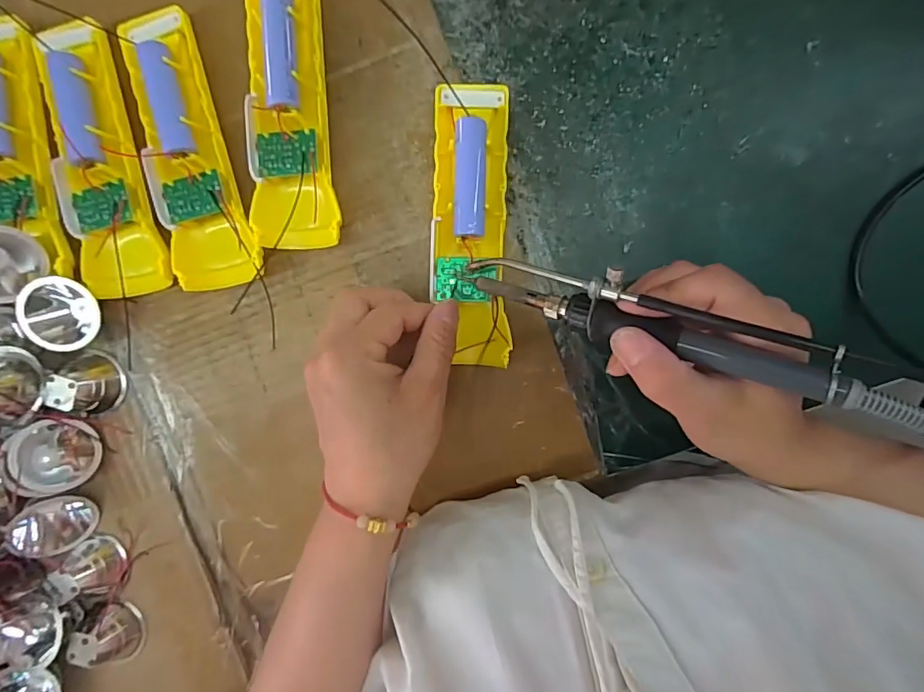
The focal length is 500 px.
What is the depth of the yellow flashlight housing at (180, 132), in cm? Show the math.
Opposite edges: (142, 15), (228, 288)
Actual size ~ 16.8 cm
Size in the image = sqrt((228 - 142)**2 + (288 - 15)**2) = 286 px
Distance from the camera = focal length * actual size / size in the image = 500 * 16.8 / 286 = 29.4 cm
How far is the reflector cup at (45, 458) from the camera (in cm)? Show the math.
Opposite edges: (0, 455), (103, 455)
Actual size ~ 6.5 cm
Size in the image = 103 - 0 = 103 px
Distance from the camera = focal length * actual size / size in the image = 500 * 6.5 / 103 = 31.6 cm
